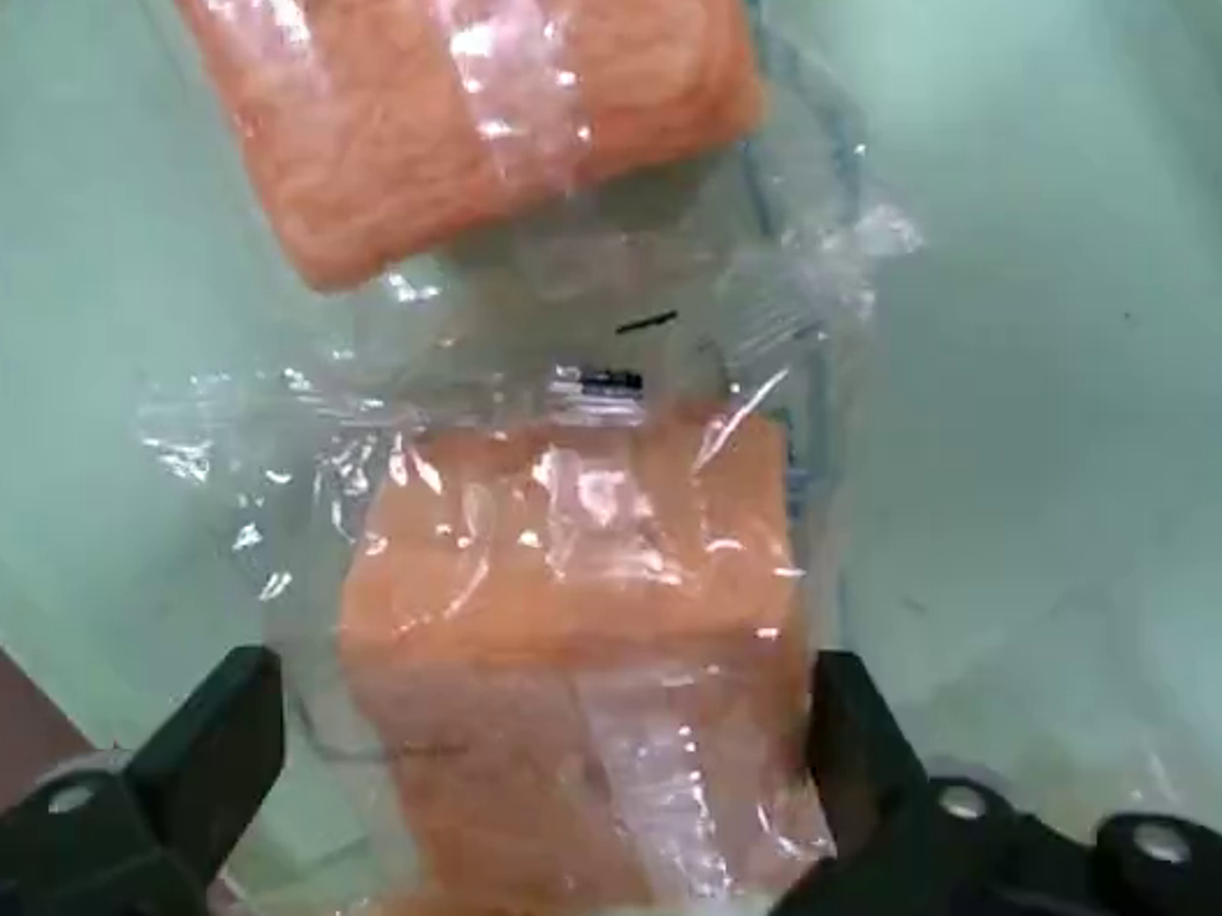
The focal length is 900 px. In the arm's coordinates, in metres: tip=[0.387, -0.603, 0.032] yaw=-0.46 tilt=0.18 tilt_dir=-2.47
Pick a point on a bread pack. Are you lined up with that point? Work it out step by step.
Bread pack: at (576, 662)
Spot straight below the gripper: (552, 664)
Offset right in the image ≈ 0.007 m
Offset up in the image ≈ 0.019 m
Image right, in the arm's axes = (cos(yaw), sin(yaw)) = (cos(-0.46), sin(-0.46)) = (0.896, -0.444)
Image up, in the arm's axes = (-sin(yaw), cos(yaw)) = (0.444, 0.896)
Move = offset right × image right + offset up × image up = 0.007 × (0.896, -0.444) + 0.019 × (0.444, 0.896) = (0.015, 0.014) m
Goal = tip + move = (0.387, -0.603) + (0.015, 0.014) = (0.402, -0.589) m
Length of the move = √(0.015² + 0.014²) = 0.021 m
Lined up (within 0.02 m)? 0.021 ≥ 0.02, so no
